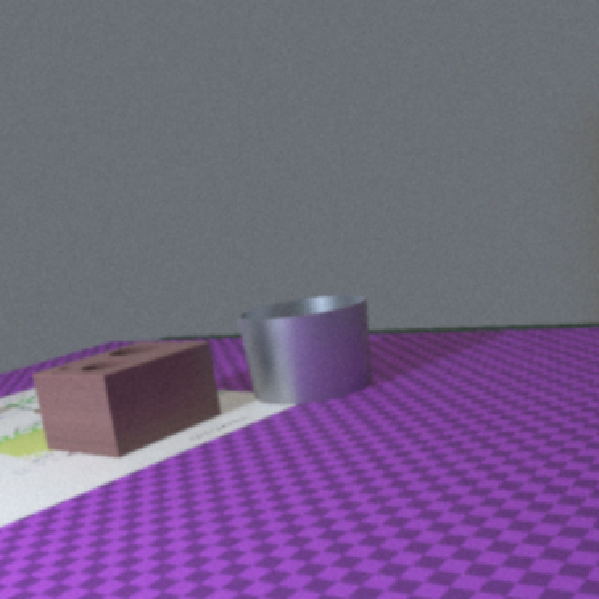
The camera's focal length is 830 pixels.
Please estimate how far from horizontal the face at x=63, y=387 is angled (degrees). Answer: 90
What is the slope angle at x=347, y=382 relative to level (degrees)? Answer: 86
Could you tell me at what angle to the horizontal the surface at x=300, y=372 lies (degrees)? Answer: 86
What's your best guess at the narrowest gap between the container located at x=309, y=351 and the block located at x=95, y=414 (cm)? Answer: 4
